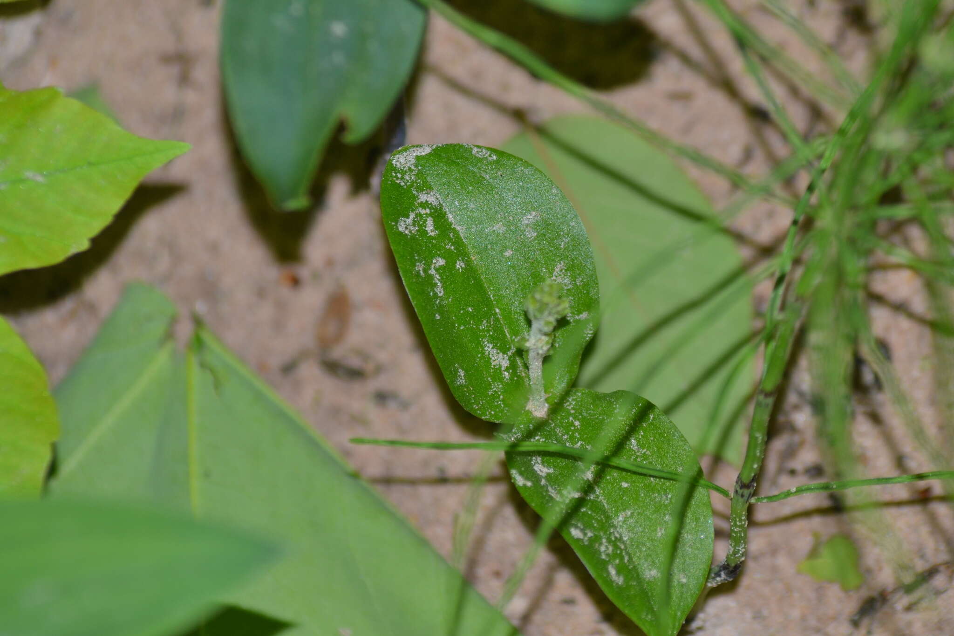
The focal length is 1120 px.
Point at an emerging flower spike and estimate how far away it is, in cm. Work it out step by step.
Position in the image: (542, 337)
Opposite edges: (533, 416), (548, 280)
Apparent size = sqrt((548 - 533)^2 + (416 - 280)^2) = 137 px
Physical size ≈ 1.8 cm
Distance = focal length * physical size / apparent size = 1120 * 1.8 / 137 = 14.7 cm
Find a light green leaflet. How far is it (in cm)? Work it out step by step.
Position in the image: (652, 276)
Opposite edges: (584, 118), (736, 461)
Apparent size = sqrt((736 - 584)^2 + (461 - 118)^2) = 375 px
Physical size ≈ 5.9 cm
Distance = focal length * physical size / apparent size = 1120 * 5.9 / 375 = 17.6 cm
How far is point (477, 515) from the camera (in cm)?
18.1
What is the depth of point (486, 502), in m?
0.18
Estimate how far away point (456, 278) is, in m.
0.15
